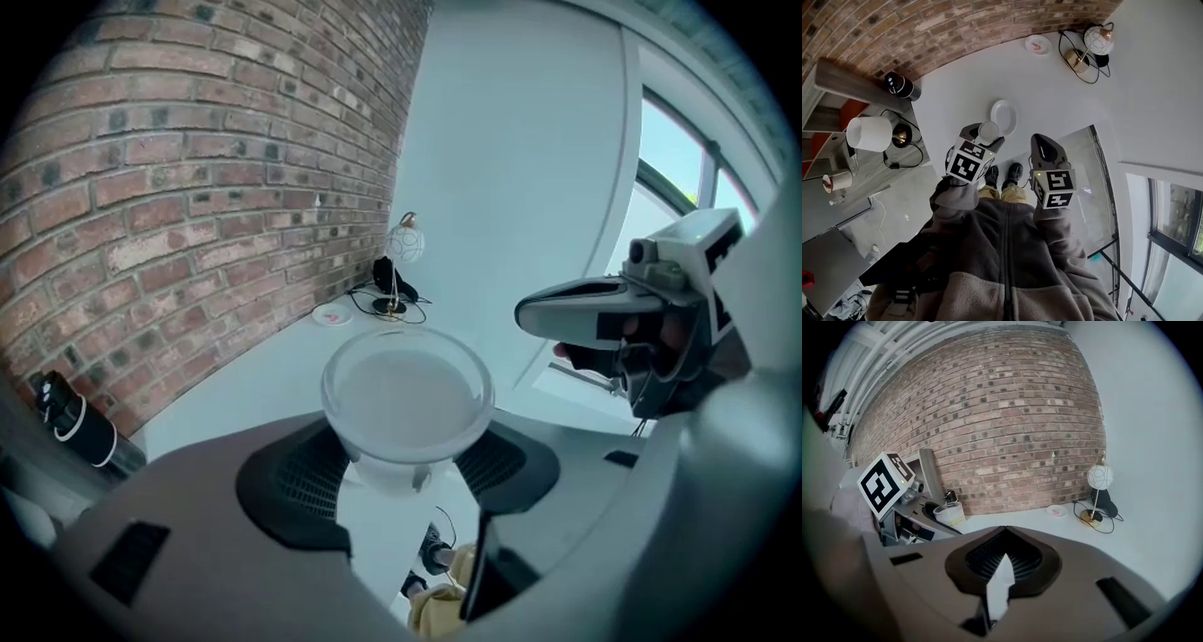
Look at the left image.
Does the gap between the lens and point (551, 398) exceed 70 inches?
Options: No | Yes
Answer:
No
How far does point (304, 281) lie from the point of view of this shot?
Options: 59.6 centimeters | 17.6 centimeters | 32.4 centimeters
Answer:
59.6 centimeters
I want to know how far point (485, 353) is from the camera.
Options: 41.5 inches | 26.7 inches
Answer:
41.5 inches
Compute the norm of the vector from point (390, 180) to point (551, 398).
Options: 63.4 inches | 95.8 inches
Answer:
63.4 inches
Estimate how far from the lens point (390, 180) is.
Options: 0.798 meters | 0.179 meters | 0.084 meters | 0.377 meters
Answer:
0.798 meters
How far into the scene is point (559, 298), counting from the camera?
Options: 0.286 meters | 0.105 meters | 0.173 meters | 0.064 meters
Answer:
0.105 meters
